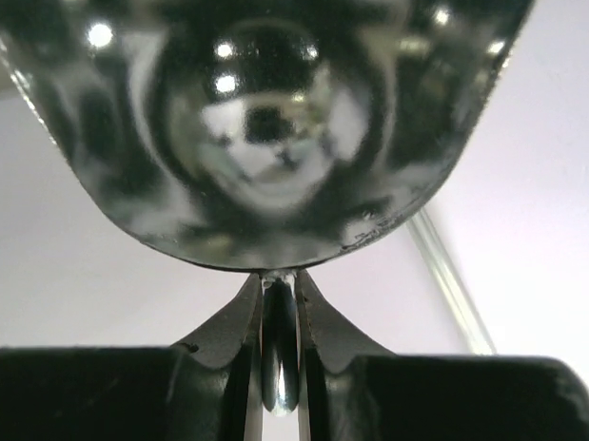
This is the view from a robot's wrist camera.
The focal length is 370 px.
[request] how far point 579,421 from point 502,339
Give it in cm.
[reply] Approximately 80.0 cm.
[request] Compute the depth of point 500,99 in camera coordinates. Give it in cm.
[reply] Roughly 53.1 cm.
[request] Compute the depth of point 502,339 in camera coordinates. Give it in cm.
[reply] 70.6 cm, roughly.
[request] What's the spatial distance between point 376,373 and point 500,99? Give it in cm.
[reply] They're about 60.4 cm apart.
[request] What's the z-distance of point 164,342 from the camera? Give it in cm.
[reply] Depth: 47.3 cm.
